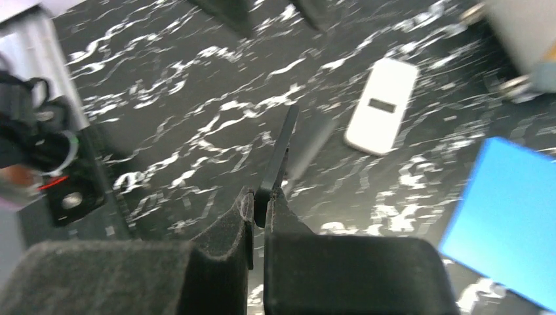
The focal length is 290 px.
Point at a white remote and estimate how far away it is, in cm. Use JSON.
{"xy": [373, 128], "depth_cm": 34.6}
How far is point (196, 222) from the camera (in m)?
0.344
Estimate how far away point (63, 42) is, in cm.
47.9
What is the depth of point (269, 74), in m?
0.410
